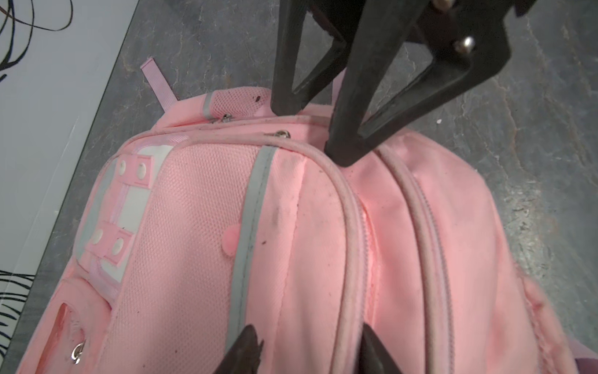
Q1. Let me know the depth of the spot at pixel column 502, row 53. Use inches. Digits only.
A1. 3.6

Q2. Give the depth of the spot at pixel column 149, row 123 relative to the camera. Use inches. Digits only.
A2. 15.6

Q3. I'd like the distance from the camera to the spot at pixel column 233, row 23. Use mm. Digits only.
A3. 402

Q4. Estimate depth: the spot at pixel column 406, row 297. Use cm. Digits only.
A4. 9.1

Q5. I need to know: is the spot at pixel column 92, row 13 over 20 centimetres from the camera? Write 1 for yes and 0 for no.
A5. 1

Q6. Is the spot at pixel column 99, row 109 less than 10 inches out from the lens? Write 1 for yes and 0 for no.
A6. 0

